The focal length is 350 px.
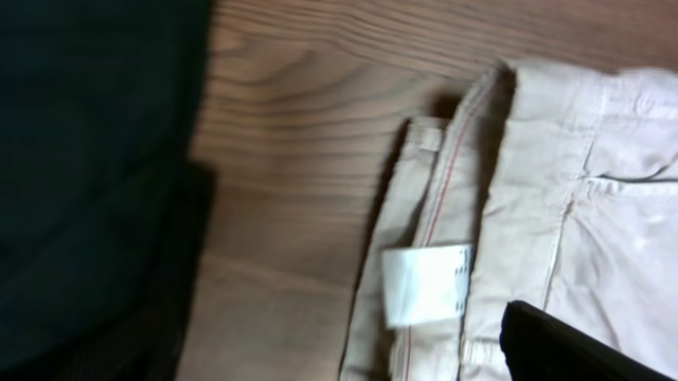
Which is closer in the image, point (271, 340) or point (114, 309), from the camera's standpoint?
point (114, 309)

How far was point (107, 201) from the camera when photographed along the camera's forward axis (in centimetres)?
17.1

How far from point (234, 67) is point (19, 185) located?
12.1 centimetres

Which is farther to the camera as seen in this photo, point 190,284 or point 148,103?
point 190,284

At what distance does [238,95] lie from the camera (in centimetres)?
18.8

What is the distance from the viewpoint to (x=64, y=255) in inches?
6.71

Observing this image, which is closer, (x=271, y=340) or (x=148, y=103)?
(x=148, y=103)

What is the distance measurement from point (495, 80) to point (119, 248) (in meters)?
0.203

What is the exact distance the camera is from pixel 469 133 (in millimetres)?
171

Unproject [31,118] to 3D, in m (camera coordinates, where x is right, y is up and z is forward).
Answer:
(-0.151, 0.036, 0.167)

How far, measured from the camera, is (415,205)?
0.188 meters

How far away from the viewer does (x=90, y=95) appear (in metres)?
0.168

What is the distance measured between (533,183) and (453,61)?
78 mm

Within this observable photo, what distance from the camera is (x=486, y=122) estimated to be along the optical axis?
168 millimetres

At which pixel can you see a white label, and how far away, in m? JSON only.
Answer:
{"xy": [425, 285], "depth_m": 0.174}

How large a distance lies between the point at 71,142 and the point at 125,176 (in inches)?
1.20

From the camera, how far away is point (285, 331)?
20.2cm

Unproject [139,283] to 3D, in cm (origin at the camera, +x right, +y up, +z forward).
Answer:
(-10.6, -4.8, 17.9)
